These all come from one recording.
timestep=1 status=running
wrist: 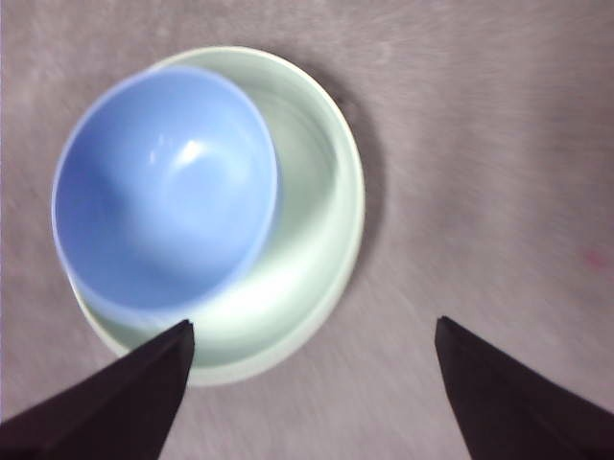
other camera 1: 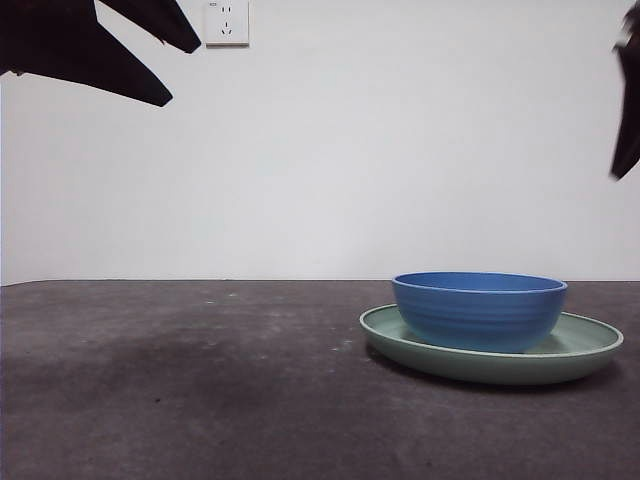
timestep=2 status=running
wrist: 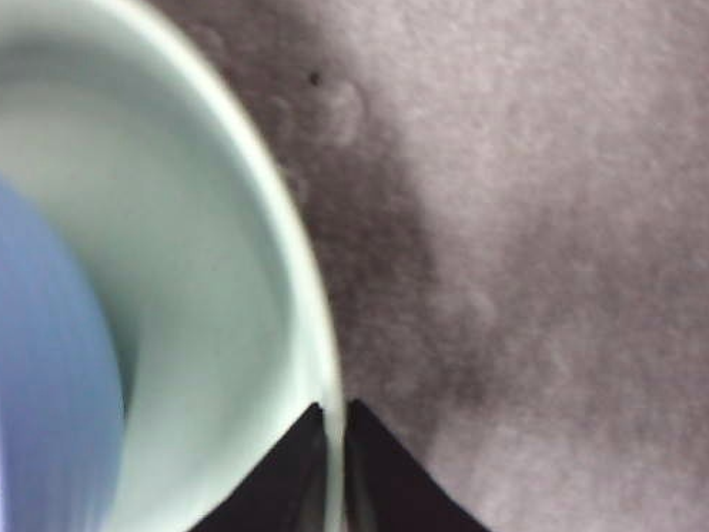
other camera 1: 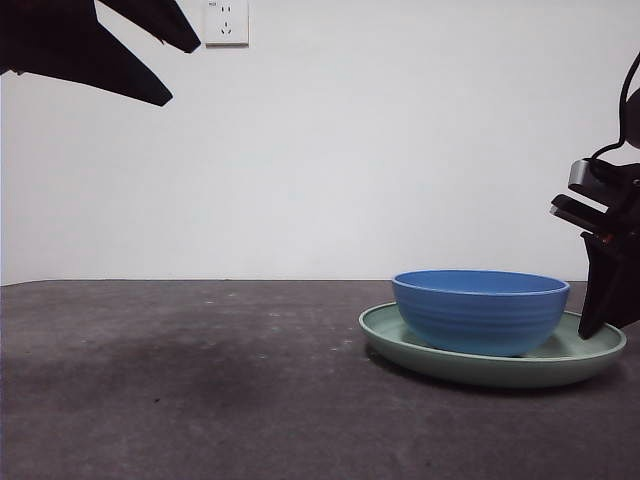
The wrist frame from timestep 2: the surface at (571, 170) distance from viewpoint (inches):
5
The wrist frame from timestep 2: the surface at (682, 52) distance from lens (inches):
5
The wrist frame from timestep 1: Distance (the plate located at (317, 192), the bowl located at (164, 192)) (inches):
4
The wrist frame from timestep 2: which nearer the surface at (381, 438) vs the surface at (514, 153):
surface at (381, 438)
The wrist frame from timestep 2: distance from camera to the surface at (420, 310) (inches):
5
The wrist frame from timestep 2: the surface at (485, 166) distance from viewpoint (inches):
5
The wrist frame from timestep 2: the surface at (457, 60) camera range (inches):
5
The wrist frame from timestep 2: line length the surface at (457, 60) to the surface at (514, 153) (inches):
1
